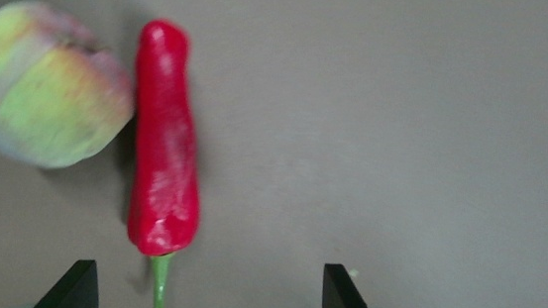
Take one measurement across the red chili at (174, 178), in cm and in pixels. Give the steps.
Actual span ≈ 3.3 cm
Endpoints: (134, 177), (196, 180)
Span in the image = √((196 - 134)² + (180 - 177)²) = 62 px
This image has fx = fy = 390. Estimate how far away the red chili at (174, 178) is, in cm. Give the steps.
Depth = focal length × actual span / span in the image = 390 × 3.3 / 62 = 20.8 cm
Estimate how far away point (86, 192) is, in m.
0.23
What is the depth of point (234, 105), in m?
0.23
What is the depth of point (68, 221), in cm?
23.3
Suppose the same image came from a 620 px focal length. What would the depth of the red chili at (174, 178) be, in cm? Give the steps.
Depth = focal length × actual span / span in the image = 620 × 3.3 / 62 = 33.0 cm
